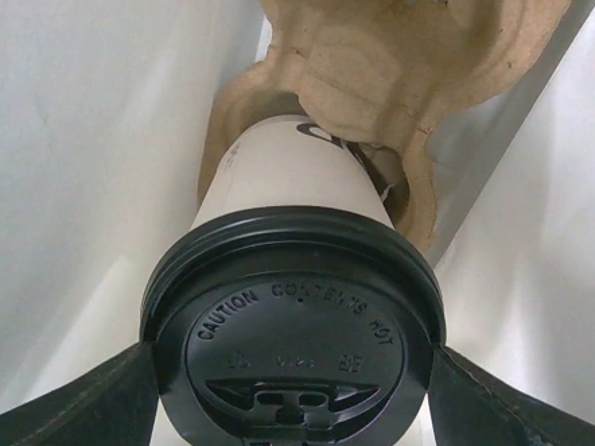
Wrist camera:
nearest to the jaws — the brown cardboard carrier @ x=377, y=61 or the black lid @ x=292, y=320? -> the black lid
